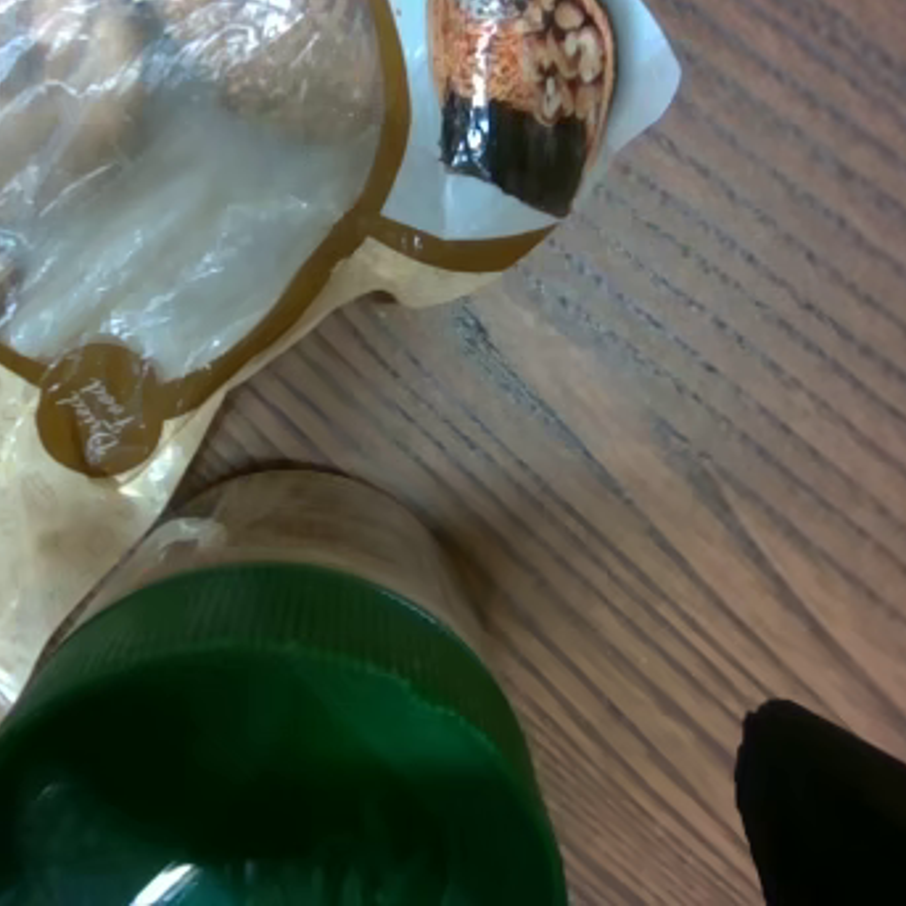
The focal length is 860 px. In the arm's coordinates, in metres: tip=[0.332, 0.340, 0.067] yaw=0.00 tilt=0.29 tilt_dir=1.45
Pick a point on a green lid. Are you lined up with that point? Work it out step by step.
Green lid: pixel (257, 748)
Spot straight below the gripper: (344, 742)
Gap right in the picture: about -0.008 m
Gap up in the picture: about 0.006 m
Picture right, in the arm's axes = (cos(yaw), sin(yaw)) = (cos(0.00), sin(0.00)) = (1.000, 0.000)
Picture up, in the arm's axes = (-sin(yaw), cos(yaw)) = (0.000, 1.000)
Move = gap right * picture right + gap up * picture up = -0.008 * (1.000, 0.000) + 0.006 * (0.000, 1.000) = (-0.008, 0.006) m
Goal = tip + move = (0.332, 0.340) + (-0.008, 0.006) = (0.324, 0.346) m
Distance to move = sqrt((-0.008)^2 + 0.006^2) = 0.010 m
Lined up (within 0.02 m)? 0.010 < 0.02, so yes
